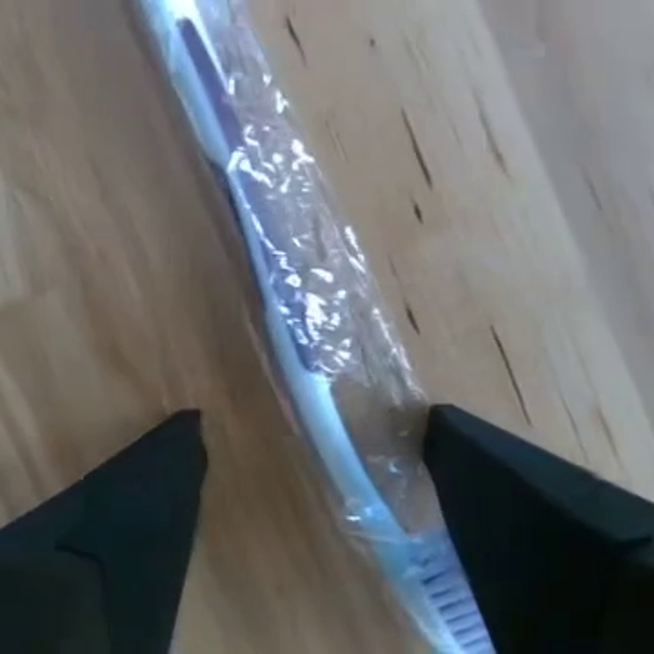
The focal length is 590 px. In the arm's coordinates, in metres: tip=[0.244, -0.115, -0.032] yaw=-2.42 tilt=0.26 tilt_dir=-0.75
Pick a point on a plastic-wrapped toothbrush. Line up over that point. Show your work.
Plastic-wrapped toothbrush: pixel (429, 596)
Spot straight below the gripper: (325, 426)
Error right in the picture ≈ 0.017 m
Error up in the picture ≈ -0.024 m
Picture right, in the arm's axes = (cos(yaw), sin(yaw)) = (cos(-2.42), sin(-2.42)) = (-0.751, -0.661)
Picture up, in the arm's axes = (-sin(yaw), cos(yaw)) = (0.661, -0.751)
Move = error right · picture right + error up · picture up = 0.017 · (-0.751, -0.661) + (-0.024) · (0.661, -0.751) = (-0.029, 0.007) m
Goal = tip + move = (0.244, -0.115) + (-0.029, 0.007) = (0.215, -0.108) m
Distance to move = √((-0.029)² + 0.007²) = 0.030 m
Lined up to begin with (within 0.02 m)? 0.030 ≥ 0.02, so no
